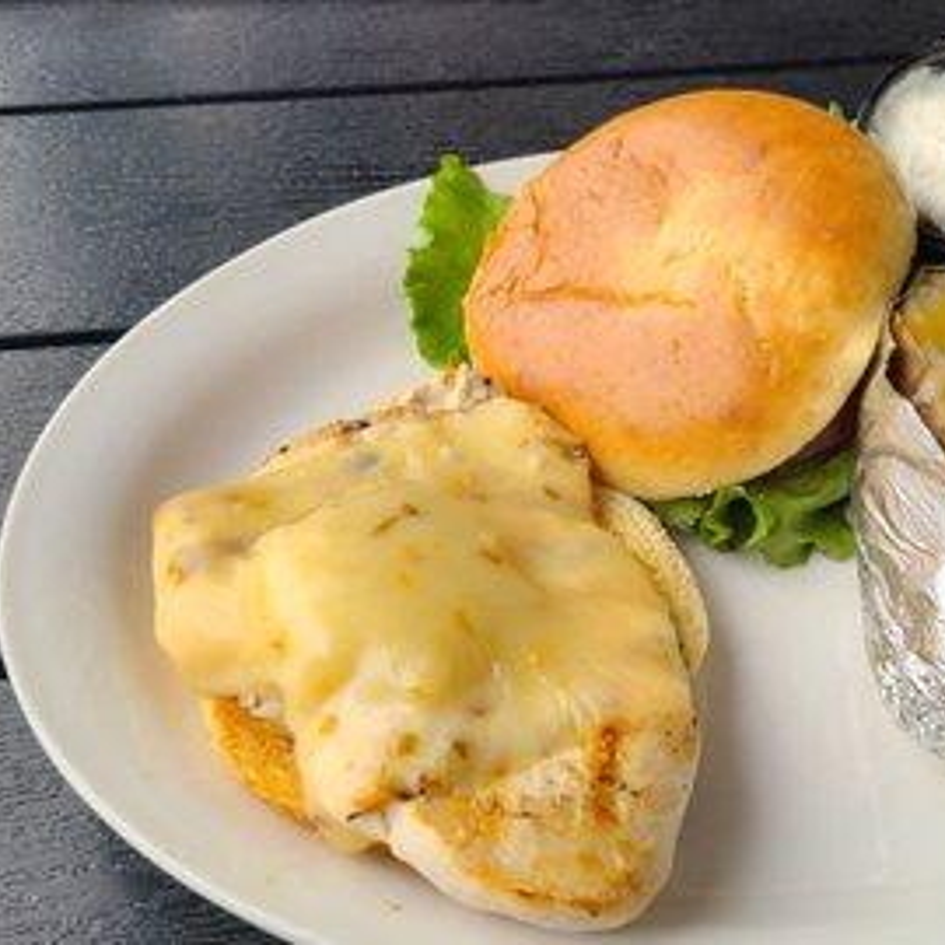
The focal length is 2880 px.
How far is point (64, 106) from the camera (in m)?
0.785
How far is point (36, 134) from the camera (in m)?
0.772
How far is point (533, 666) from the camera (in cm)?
56.1
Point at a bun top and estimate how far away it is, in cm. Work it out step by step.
Location: (694, 285)
Edges: (505, 390), (890, 173)
Size in the image = sqrt((890 - 505)^2 + (390 - 173)^2) = 442 px
Physical size ≈ 9.8 cm
Depth = focal length * physical size / size in the image = 2880 * 9.8 / 442 = 63.9 cm
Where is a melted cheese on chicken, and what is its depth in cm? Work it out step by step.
Location: (421, 610)
Edges: (155, 575), (673, 638)
Size in the image = sqrt((673 - 155)^2 + (638 - 575)^2) = 522 px
Physical size ≈ 10.3 cm
Depth = focal length * physical size / size in the image = 2880 * 10.3 / 522 = 56.8 cm
